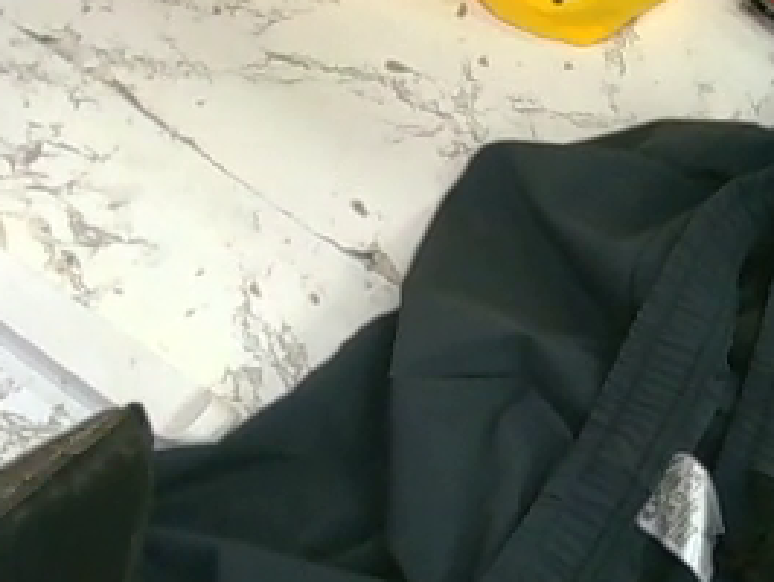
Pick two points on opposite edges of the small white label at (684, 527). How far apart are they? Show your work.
Physical size: about 3.0 cm
Endpoints: (667, 547), (715, 493)
Size in the image = sqrt((715 - 667)^2 + (547 - 493)^2) = 72 px
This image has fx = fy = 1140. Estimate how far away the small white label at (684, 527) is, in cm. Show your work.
Distance from the camera = focal length * physical size / size in the image = 1140 * 3.0 / 72 = 47.5 cm
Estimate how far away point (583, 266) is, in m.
0.52
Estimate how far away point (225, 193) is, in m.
0.59
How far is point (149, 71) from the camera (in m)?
0.63
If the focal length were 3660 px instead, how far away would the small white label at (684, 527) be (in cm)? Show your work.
Distance from the camera = focal length * physical size / size in the image = 3660 * 3.0 / 72 = 152.5 cm
